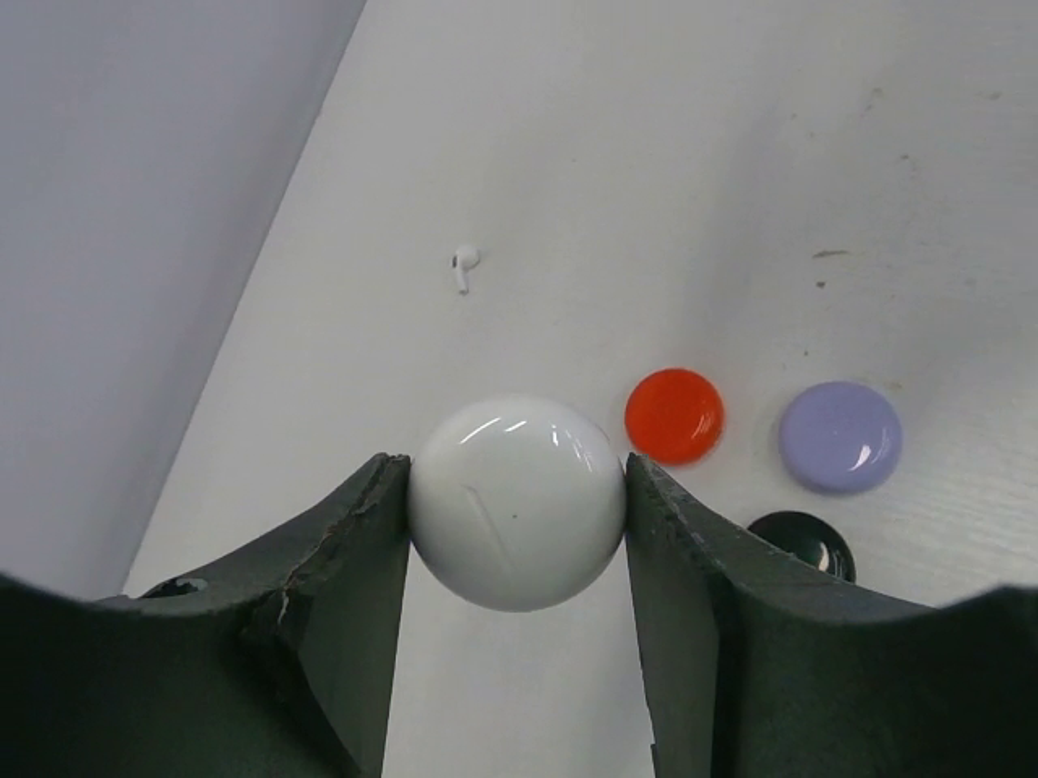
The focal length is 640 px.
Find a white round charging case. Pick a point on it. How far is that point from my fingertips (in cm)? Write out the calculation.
Where the fingertips would meet: at (520, 472), depth ≈ 14.9 cm
White round charging case: at (516, 503), depth ≈ 13.0 cm
Ahead = object depth − fingertip depth = 13.0 − 14.9 = -1.9 cm
Right of the fingertips ≈ -0.1 cm
Down from the fingertips ≈ 0.4 cm
Distance = √(ahead² + right² + down²) = √((-1.9)² + (-0.1)² + 0.4²) = 1.9 cm
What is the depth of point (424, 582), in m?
0.383
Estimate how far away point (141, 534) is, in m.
0.567
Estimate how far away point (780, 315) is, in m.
0.316
